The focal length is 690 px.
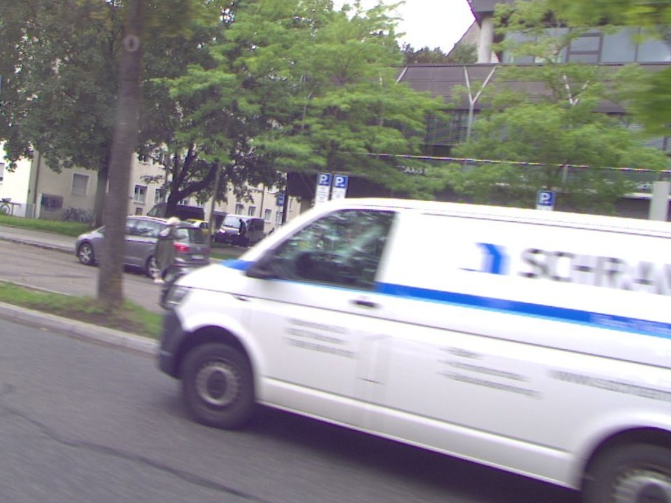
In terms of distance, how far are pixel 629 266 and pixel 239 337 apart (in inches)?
115

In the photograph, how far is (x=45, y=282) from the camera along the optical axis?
1353 cm

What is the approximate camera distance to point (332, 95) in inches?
931

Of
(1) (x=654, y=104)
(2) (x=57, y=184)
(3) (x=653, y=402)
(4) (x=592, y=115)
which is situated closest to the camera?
(3) (x=653, y=402)

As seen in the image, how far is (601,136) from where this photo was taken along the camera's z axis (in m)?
19.3

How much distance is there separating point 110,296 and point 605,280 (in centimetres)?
678

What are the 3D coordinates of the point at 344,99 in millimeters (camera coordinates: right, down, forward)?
(254, -4872, 22964)

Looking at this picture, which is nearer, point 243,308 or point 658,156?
point 243,308

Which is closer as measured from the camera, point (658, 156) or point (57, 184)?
point (658, 156)

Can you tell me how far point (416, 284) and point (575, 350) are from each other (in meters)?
1.05

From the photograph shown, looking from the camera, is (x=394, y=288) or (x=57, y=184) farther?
(x=57, y=184)

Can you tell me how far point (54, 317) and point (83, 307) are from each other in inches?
18.0

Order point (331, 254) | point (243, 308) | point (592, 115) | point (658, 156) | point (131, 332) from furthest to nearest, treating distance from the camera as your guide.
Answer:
point (592, 115) > point (658, 156) > point (131, 332) > point (331, 254) > point (243, 308)

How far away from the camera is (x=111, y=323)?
28.7 ft

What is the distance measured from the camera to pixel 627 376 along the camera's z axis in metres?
4.34

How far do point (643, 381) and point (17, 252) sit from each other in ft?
62.0

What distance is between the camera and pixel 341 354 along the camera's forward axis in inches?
196

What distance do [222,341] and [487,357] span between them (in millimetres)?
2183

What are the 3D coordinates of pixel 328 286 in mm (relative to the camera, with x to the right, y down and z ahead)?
(-72, 252, 5117)

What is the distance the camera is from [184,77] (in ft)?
84.3

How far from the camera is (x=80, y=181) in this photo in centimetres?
4377

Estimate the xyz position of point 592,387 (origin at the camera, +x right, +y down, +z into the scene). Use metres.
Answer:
(1.50, 0.78, 4.40)

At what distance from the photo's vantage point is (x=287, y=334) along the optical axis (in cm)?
516
